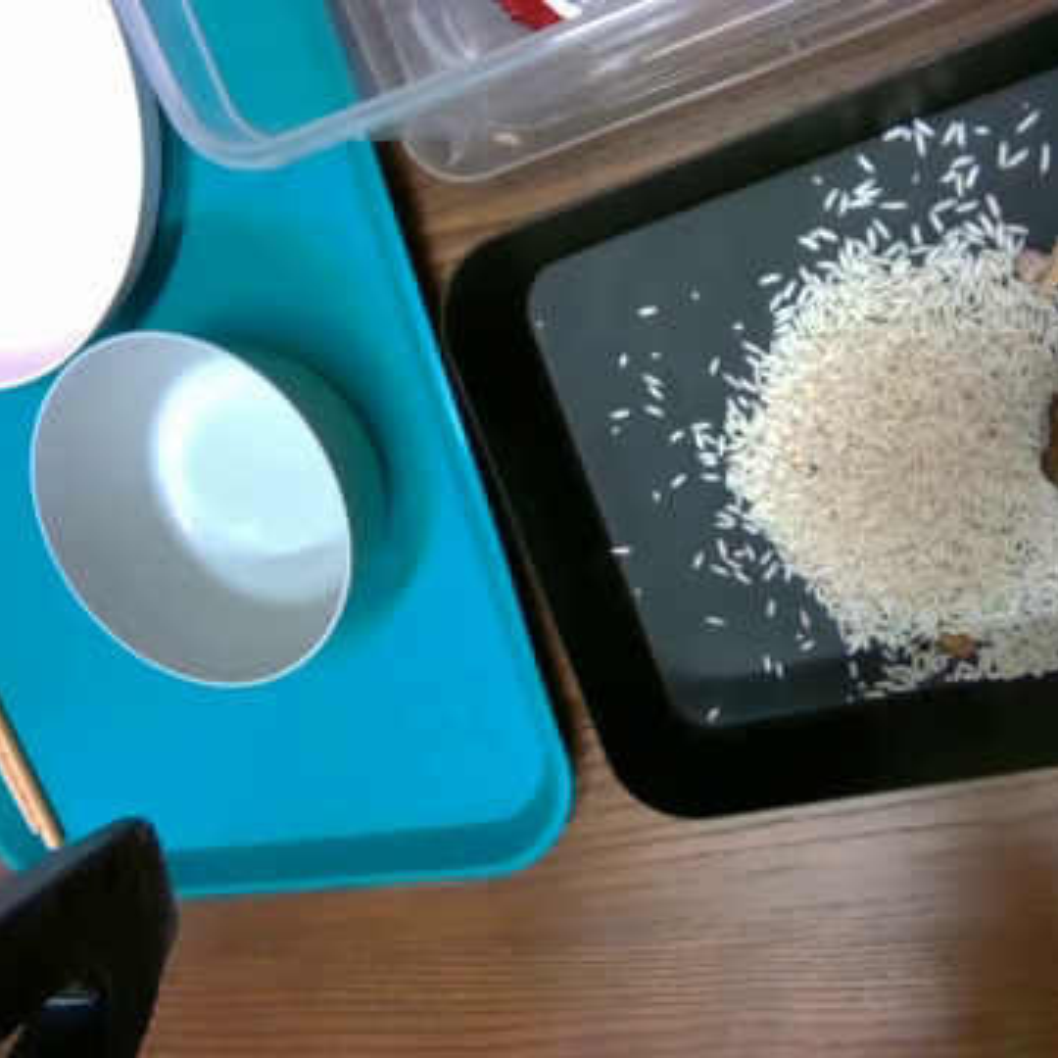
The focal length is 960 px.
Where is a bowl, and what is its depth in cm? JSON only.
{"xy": [207, 468], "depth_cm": 35.1}
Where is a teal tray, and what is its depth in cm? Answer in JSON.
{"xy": [371, 774], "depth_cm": 38.4}
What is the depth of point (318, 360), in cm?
33.1
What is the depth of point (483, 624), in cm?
34.7
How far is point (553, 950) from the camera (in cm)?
39.0
